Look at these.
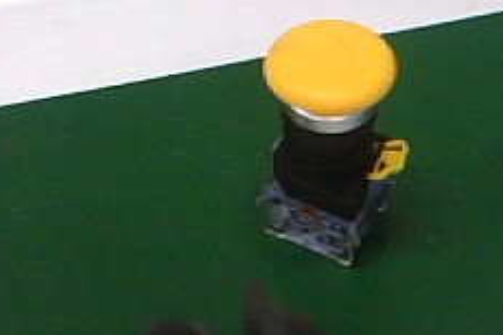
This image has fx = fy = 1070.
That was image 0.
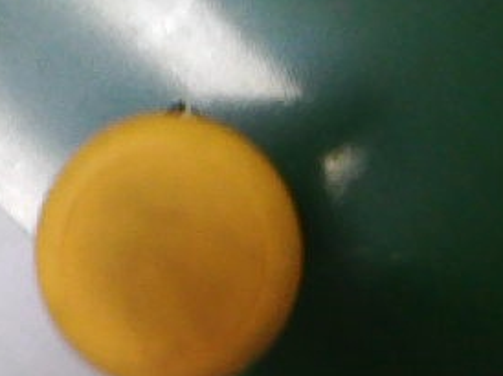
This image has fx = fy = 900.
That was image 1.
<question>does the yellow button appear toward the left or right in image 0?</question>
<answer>Right.</answer>
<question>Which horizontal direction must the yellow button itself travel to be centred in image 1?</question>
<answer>Right.</answer>
